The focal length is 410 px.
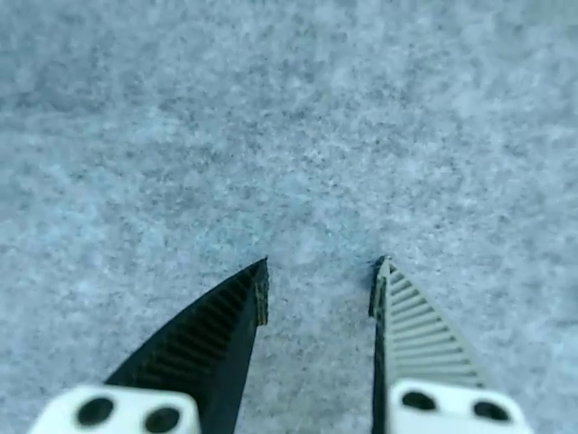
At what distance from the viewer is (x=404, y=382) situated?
0.263ft

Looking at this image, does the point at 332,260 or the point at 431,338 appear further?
the point at 332,260

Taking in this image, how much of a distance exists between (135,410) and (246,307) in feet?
0.147

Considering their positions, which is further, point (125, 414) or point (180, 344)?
point (180, 344)

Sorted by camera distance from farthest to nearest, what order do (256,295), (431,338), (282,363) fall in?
1. (282,363)
2. (256,295)
3. (431,338)

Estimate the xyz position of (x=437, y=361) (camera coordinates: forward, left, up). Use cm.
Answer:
(8.8, -3.2, -3.0)

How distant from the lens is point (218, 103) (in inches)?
5.25

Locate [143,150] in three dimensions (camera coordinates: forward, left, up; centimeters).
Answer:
(13.8, 5.0, 2.3)

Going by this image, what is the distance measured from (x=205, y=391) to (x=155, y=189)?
7.9 centimetres

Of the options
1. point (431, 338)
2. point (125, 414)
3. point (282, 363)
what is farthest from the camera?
point (282, 363)

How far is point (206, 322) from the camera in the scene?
4.09 inches

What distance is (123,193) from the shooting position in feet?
0.468

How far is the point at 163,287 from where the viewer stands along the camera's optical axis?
15.2 centimetres

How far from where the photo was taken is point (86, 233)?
0.147 metres

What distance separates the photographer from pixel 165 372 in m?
0.087

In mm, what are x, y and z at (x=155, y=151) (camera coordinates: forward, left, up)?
(138, 46, 23)

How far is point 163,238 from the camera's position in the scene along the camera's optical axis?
14.7 cm

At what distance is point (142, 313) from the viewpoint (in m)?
0.154

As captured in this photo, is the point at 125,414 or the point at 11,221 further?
the point at 11,221

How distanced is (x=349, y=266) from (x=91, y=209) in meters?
0.094

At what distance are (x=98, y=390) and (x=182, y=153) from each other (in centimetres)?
8.2

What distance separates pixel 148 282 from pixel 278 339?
0.175 ft

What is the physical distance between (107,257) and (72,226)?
0.016 metres
